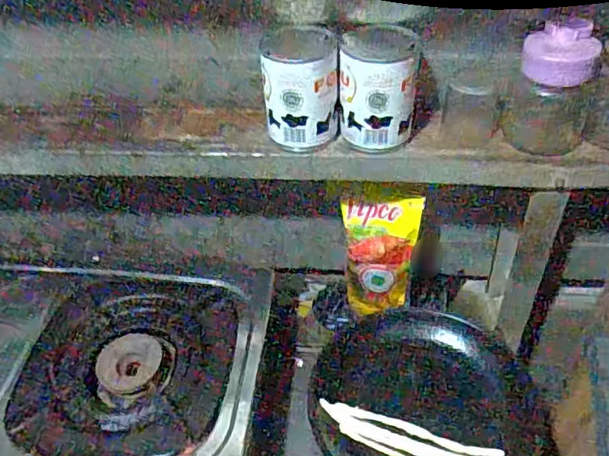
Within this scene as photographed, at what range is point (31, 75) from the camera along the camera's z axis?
0.624 meters

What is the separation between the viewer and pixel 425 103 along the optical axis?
566 millimetres

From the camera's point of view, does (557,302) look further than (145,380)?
Yes

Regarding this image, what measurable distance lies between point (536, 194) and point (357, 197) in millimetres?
192

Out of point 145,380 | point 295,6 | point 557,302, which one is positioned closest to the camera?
point 295,6

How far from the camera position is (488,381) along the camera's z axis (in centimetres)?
64.6

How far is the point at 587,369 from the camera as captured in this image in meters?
0.614

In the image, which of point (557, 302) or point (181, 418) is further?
point (557, 302)

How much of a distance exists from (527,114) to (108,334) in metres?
0.494

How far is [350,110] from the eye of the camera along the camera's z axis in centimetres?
53.7

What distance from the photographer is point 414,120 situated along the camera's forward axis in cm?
57.4

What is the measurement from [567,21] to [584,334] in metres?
0.341

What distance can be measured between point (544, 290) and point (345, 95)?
33.7cm

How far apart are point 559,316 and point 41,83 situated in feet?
2.120

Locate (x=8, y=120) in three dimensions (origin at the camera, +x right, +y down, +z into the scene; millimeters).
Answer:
(-345, -125, 653)

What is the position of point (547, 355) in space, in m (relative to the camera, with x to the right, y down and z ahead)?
(0.278, 0.145, 0.638)

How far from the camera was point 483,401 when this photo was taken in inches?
25.12

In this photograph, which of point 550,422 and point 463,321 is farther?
point 463,321

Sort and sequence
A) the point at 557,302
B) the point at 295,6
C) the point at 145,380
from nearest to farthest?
the point at 295,6 < the point at 145,380 < the point at 557,302

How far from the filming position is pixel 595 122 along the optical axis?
52.9 cm

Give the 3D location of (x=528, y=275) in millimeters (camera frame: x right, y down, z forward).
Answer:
(256, 54, 639)

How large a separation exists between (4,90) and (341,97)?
0.391 meters

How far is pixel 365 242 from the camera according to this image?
0.665 m
